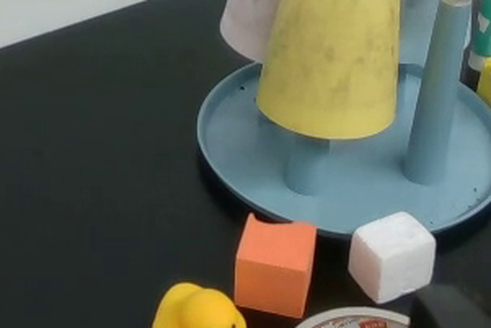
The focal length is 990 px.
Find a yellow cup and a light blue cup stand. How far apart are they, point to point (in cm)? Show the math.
Yellow cup: at (328, 69), depth: about 53.0 cm
Light blue cup stand: at (437, 167), depth: about 62.0 cm
Difference across the image: about 10.5 cm
Depth difference = 62.0 - 53.0 = 9.0 cm
Distance = sqrt(difference across the image^2 + depth difference^2) = sqrt(10.5^2 + 9.0^2) = 13.8 cm
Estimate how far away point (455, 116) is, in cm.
68.4
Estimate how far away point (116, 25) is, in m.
0.803
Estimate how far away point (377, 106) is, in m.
0.546
